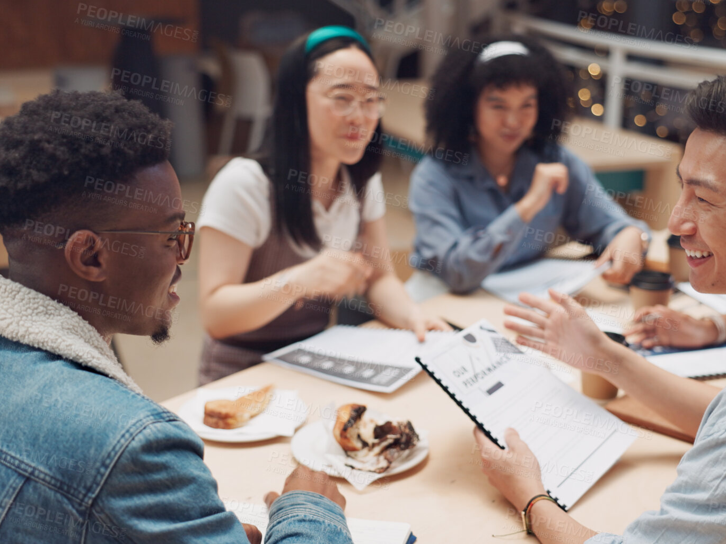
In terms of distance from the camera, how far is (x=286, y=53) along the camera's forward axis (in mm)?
2044

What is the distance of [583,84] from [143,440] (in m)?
5.06

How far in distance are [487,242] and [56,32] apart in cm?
654

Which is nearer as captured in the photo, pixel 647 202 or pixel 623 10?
pixel 647 202

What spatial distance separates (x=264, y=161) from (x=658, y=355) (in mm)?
1070

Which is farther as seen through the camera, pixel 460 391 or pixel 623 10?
pixel 623 10

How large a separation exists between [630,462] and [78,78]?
221 inches

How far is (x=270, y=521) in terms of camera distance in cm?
103

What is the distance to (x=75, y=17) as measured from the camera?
747 cm

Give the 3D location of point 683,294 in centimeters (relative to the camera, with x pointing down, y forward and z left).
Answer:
(6, 211, -88)

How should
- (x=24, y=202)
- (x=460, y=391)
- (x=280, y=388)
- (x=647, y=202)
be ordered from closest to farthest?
(x=24, y=202) → (x=460, y=391) → (x=280, y=388) → (x=647, y=202)

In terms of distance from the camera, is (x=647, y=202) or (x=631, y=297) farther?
(x=647, y=202)

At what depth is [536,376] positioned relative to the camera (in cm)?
145

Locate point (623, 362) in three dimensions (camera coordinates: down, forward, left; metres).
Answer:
(0.17, 1.40, -0.47)

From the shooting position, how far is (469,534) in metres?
1.15

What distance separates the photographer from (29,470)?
0.80 metres

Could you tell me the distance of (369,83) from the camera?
6.65ft

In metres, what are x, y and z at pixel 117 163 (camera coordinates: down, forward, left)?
(-0.13, 0.92, 0.29)

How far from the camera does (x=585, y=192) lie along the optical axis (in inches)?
104

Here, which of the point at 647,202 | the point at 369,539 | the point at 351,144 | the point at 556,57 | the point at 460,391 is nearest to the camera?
the point at 369,539

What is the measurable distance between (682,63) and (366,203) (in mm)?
5618

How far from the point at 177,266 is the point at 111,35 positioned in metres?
7.33

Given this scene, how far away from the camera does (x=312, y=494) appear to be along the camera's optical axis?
107cm
